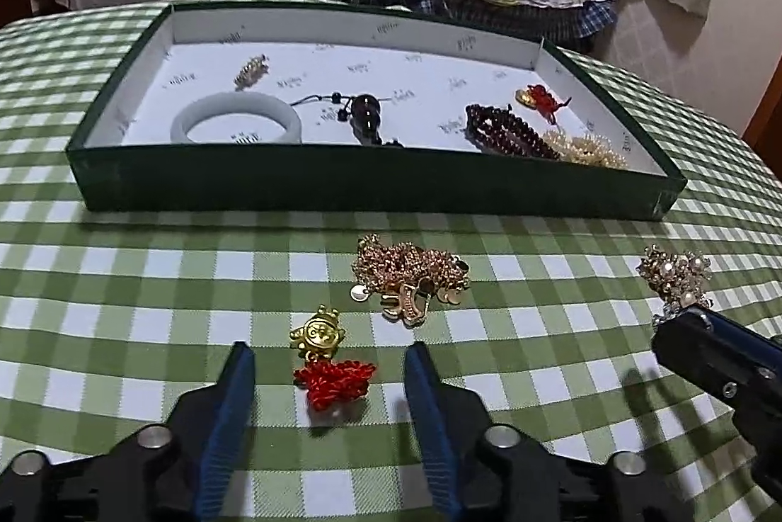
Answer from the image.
**Question:** how long is the red bow at [332, 382]
I need it in metres. A rough figure will do.
**Answer:** 0.02 m.

